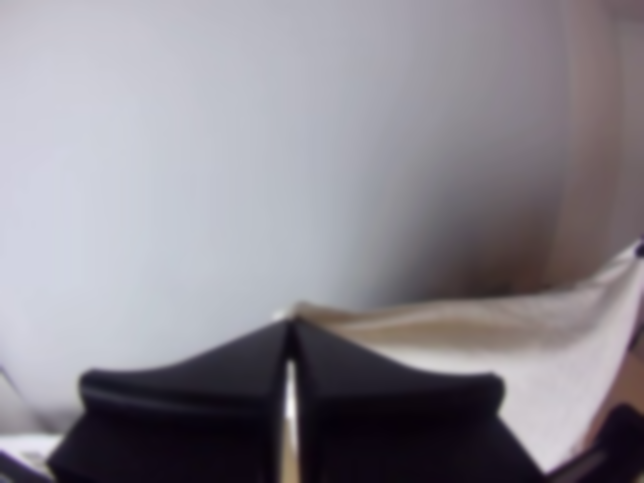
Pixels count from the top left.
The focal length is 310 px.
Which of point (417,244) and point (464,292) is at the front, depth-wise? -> point (417,244)
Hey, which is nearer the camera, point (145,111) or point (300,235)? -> point (145,111)
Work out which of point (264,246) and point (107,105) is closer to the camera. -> point (107,105)
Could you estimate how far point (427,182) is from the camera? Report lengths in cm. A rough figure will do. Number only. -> 61
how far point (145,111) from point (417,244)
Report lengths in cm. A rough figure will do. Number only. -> 59
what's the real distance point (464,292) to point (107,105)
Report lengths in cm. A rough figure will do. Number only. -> 91
